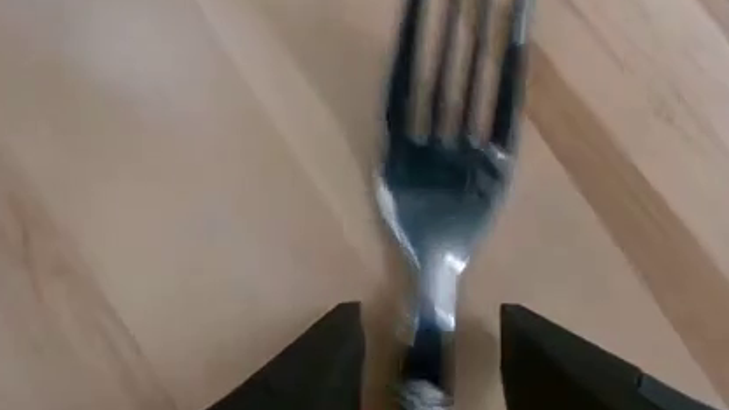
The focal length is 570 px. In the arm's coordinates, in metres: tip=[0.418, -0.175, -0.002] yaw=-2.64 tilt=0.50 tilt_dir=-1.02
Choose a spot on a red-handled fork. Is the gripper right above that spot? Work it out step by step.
Red-handled fork: at (428, 244)
Spot straight below the gripper: (437, 322)
Error right in the picture ≈ -0.002 m
Error up in the picture ≈ 0.015 m
Picture right, in the arm's axes = (cos(yaw), sin(yaw)) = (cos(-2.64), sin(-2.64)) = (-0.877, -0.481)
Picture up, in the arm's axes = (-sin(yaw), cos(yaw)) = (0.481, -0.877)
Move = error right · picture right + error up · picture up = -0.002 · (-0.877, -0.481) + 0.015 · (0.481, -0.877) = (0.009, -0.012) m
Target = tip + move = (0.418, -0.175) + (0.009, -0.012) = (0.427, -0.187) m
Distance to move = √(0.009² + (-0.012)²) = 0.015 m
Lined up (within 0.02 m)? 0.015 < 0.02, so yes
